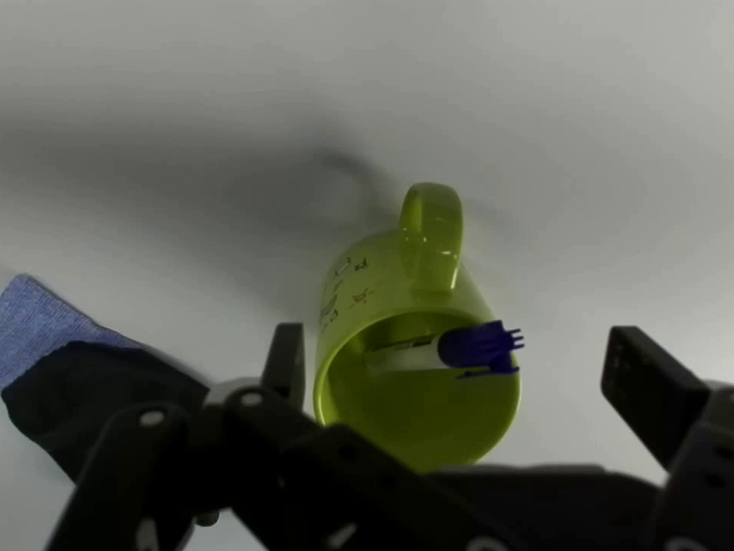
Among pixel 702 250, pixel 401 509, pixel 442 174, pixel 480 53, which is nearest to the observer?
pixel 401 509

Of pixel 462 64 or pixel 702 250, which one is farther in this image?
pixel 702 250

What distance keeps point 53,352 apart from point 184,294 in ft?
0.260

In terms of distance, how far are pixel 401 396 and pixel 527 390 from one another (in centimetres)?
9.8

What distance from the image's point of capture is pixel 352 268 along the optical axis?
10.62 inches

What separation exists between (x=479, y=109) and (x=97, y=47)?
0.596 ft

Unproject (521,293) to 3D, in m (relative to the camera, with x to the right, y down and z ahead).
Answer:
(0.087, 0.010, 0.318)

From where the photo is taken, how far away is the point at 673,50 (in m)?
0.271

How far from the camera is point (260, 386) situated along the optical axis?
121 millimetres

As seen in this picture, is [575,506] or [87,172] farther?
[87,172]

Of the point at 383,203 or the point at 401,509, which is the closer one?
the point at 401,509

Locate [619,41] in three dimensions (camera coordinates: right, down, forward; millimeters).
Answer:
(119, -110, 268)

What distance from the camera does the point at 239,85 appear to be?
0.266 m

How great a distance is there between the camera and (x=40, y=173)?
27.8 centimetres

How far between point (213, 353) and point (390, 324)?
0.345 feet

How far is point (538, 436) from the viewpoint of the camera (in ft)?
1.180

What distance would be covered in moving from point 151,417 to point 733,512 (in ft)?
0.313

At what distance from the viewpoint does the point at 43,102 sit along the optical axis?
0.869 feet

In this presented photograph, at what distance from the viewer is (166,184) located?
0.283m

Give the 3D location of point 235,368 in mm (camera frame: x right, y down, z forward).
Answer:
(-77, 55, 329)

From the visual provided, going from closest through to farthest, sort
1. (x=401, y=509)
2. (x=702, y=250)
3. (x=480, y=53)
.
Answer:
(x=401, y=509)
(x=480, y=53)
(x=702, y=250)

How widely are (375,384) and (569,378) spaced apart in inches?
4.97

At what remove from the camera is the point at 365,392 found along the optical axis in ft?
0.964
